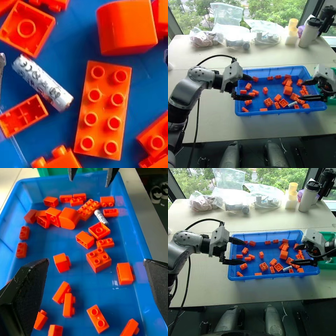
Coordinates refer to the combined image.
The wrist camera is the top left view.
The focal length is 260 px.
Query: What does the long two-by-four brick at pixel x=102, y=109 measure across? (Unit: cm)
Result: Roughly 3 cm.
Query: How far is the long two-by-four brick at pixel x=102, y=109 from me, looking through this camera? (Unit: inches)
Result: Roughly 6 in.
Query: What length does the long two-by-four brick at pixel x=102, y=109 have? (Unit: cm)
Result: Estimated 6 cm.
